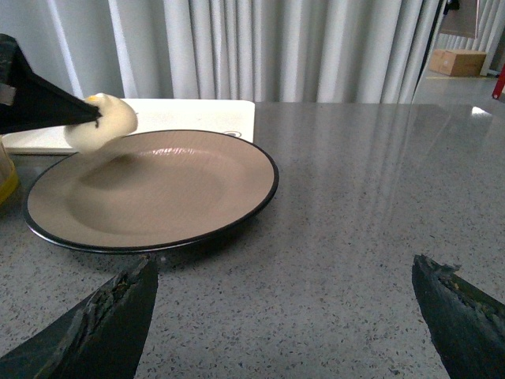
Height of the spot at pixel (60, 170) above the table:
0.047 m.
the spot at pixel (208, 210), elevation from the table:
0.021 m.
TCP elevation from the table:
0.114 m.
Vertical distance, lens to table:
0.184 m.
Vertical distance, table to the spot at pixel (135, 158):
0.035 m.
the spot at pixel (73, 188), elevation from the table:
0.038 m.
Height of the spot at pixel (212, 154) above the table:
0.037 m.
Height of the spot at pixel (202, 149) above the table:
0.040 m.
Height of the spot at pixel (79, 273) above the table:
0.000 m.
